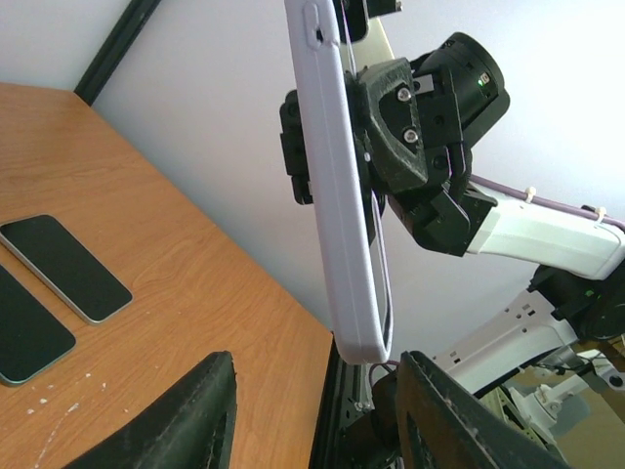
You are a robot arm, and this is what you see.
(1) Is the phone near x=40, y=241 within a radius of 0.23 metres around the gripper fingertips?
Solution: no
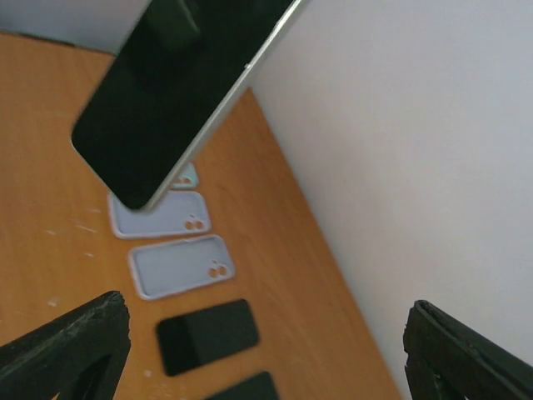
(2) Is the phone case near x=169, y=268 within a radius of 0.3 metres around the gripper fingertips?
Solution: no
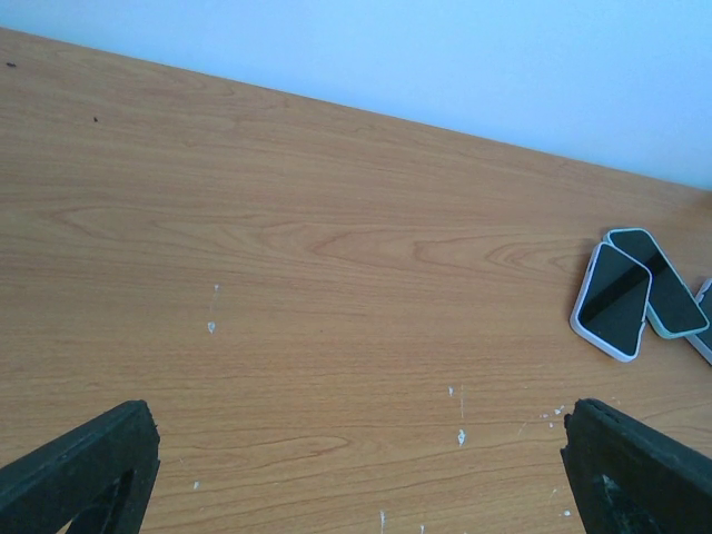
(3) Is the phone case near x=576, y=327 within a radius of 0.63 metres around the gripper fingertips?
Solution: yes
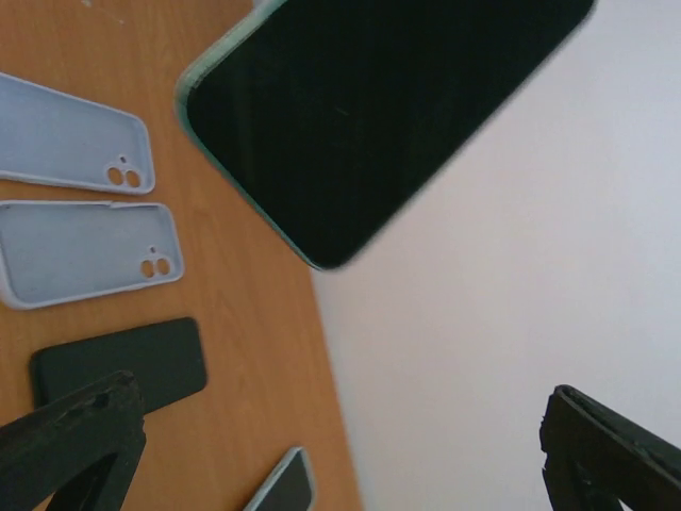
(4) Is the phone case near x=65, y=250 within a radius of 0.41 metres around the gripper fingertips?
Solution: yes
